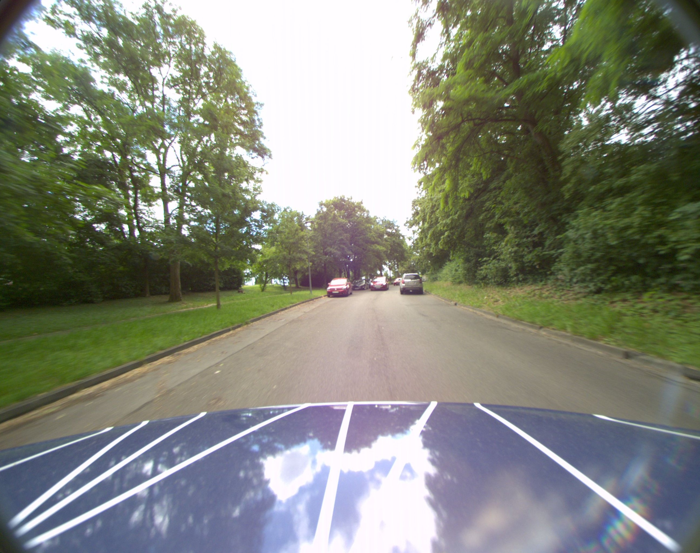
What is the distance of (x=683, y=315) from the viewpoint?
4.80 m

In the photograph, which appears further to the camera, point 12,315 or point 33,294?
point 33,294

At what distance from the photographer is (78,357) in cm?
508

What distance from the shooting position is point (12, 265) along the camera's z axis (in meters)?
10.8

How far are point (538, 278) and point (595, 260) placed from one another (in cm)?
388

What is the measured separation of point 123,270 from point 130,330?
1427 centimetres

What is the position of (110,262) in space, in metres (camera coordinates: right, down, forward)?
(-13.36, -0.93, 13.60)

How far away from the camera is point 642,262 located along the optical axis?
5.75 metres

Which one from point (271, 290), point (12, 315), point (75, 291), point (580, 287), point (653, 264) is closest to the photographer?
point (653, 264)

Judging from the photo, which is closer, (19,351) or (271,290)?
(19,351)

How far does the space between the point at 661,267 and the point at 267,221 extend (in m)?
12.3

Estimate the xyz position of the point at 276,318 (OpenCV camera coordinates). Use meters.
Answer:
(-3.16, 1.67, 10.45)

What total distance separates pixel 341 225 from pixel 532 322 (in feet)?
77.0

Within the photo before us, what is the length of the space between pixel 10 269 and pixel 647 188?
70.3 ft

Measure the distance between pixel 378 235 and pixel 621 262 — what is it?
38.3m

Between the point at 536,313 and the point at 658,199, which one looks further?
the point at 536,313

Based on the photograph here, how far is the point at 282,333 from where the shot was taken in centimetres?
760

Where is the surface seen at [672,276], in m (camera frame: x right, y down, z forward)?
(7.12, -0.07, 5.45)

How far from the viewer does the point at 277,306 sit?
42.0 ft

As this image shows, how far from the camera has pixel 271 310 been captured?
1155 cm

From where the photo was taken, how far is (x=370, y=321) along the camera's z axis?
885 centimetres

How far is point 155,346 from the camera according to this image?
5626mm

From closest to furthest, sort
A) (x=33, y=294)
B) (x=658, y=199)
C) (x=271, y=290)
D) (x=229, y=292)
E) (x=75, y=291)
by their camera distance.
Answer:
(x=658, y=199) → (x=33, y=294) → (x=75, y=291) → (x=229, y=292) → (x=271, y=290)
